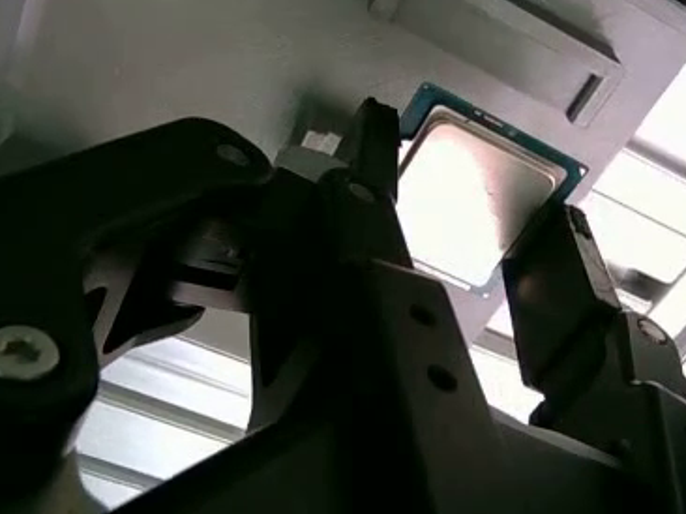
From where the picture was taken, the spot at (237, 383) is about 26 centimetres away.
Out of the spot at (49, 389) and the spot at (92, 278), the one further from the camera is the spot at (92, 278).
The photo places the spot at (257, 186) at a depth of 11 centimetres.
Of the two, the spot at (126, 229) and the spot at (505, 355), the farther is the spot at (505, 355).
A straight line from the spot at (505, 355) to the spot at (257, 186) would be 15 centimetres long.
